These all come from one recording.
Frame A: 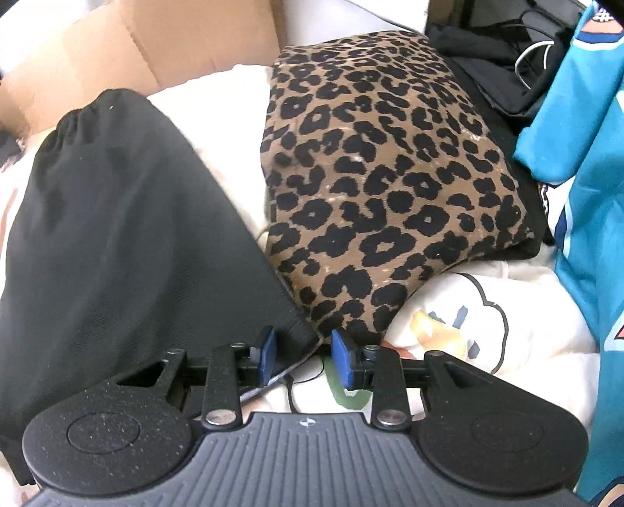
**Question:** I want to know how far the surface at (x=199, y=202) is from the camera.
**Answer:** 23.8 centimeters.

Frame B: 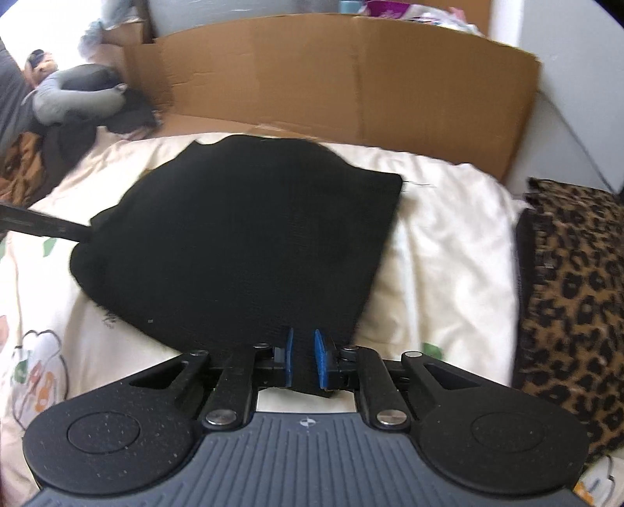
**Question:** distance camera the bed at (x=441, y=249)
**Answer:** 26.9 centimeters.

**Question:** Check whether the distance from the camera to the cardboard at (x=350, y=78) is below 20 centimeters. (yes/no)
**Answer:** No.

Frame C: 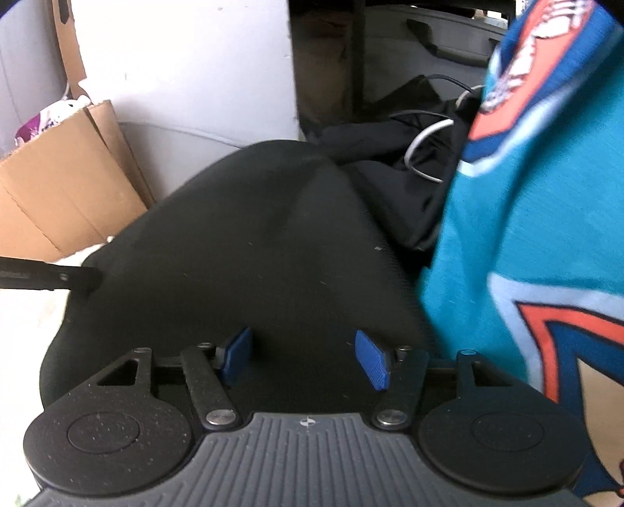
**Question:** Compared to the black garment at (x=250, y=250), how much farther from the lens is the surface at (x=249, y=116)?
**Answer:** 11.0 centimeters.

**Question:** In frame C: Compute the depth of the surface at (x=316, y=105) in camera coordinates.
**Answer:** 51.8 centimeters.

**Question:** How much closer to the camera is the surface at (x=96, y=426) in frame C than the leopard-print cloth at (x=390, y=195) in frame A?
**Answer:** 14.8 centimeters.

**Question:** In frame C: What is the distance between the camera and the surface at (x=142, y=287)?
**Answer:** 16.5 centimeters.

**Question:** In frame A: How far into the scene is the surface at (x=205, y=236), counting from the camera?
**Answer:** 22.1 centimeters.

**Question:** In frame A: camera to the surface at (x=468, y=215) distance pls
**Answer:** 17.8 centimeters.

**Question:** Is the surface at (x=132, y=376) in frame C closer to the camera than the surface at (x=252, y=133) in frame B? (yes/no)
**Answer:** Yes.

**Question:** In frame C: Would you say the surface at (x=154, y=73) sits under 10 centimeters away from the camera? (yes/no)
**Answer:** No.

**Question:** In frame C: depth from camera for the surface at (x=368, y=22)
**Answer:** 33.3 centimeters.

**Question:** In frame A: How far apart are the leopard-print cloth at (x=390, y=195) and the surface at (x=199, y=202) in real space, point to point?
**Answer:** 16.4 centimeters.

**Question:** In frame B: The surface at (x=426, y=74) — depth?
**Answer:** 27.7 centimeters.

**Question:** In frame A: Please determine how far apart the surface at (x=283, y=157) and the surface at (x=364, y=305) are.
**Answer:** 12.5 centimeters.

